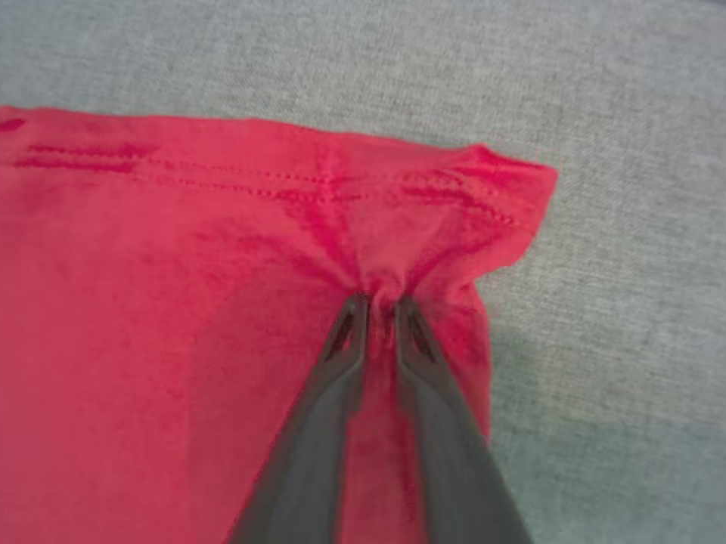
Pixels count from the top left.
### How far off is pixel (164, 54) from whoever took this picture (centimetres)? Return JSON.
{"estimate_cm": 10.5}

### In three-dimensional space, how far apart are pixel (633, 511) and pixel (564, 138) (centimetres)? Return JSON.
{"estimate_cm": 9.3}

### Compute the depth of pixel (516, 314) in camera coordinates. Answer in centimetres. Return JSON.
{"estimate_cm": 9.2}

### Roughly how far is pixel (164, 54) from pixel (528, 449) in the actual scene (centimetres)? Return JSON.
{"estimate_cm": 14.5}

### What distance separates pixel (607, 186) from the camera (centimetres)? Return JSON.
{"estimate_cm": 9.2}

### I'd like the distance from the camera to pixel (668, 197). Answer in centimetres. Return JSON.
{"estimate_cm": 9.1}

